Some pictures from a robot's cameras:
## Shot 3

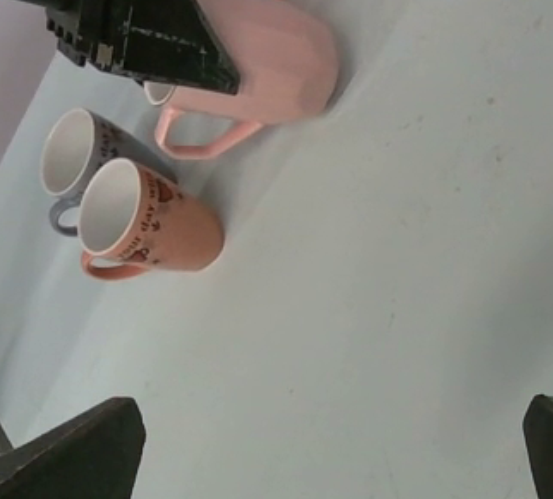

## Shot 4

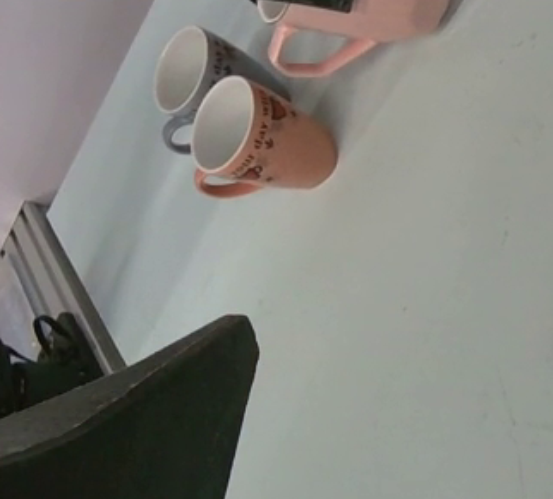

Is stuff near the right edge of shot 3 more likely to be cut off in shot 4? Yes
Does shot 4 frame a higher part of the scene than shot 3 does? No
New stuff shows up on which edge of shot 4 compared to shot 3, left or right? Left
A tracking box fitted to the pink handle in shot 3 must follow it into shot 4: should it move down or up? Up
